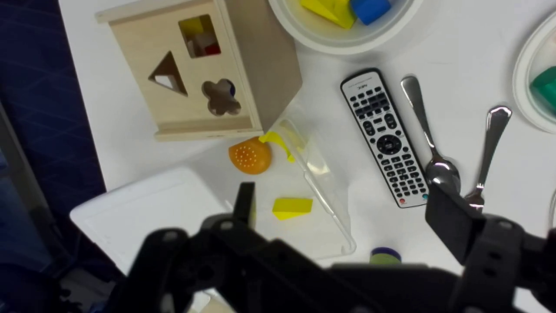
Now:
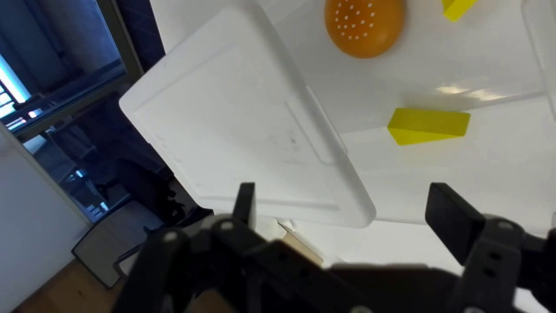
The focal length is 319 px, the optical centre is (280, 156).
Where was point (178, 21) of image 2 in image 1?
[117, 147]
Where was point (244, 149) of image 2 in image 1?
hidden
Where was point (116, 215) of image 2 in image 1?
out of view
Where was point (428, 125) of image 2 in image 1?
[293, 208]
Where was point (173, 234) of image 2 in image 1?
on the gripper
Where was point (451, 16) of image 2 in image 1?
[291, 158]
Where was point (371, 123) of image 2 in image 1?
[263, 208]
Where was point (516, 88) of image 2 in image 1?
[328, 187]
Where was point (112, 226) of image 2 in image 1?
out of view
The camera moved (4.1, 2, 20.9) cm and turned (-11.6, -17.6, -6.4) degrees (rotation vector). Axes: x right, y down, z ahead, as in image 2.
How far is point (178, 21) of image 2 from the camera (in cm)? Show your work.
Match in image 1: (117, 147)
Lens distortion: small
Without the rotation = (117, 147) rotated by (11.6, 17.6, 6.4) degrees = (229, 73)
Parallax in y = 73 − 21 = 52 px
Pixels from centre = 73 − 156 = -83 px
Depth = (focal length × move down − pixels from centre × move ahead) / parallax = (319 × 2 − (-83) × 20.9) / 52 = (638 − (-1734.7)) / 52 = 2372.7 / 52 = 45.6 cm
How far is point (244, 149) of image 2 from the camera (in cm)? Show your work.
Match in image 1: hidden, so can't triangulate
Depth ≈ 32.2 cm
